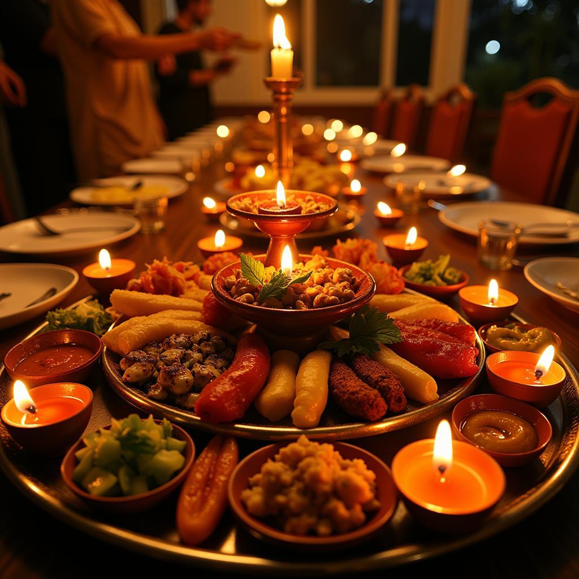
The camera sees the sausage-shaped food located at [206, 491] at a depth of 518 mm.
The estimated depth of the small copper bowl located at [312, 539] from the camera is 474 mm.
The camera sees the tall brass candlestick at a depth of 978 mm.
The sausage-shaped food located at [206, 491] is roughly 30 mm across.
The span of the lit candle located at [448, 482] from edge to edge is 75 mm.
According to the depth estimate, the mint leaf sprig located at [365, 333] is 643 mm from the camera.
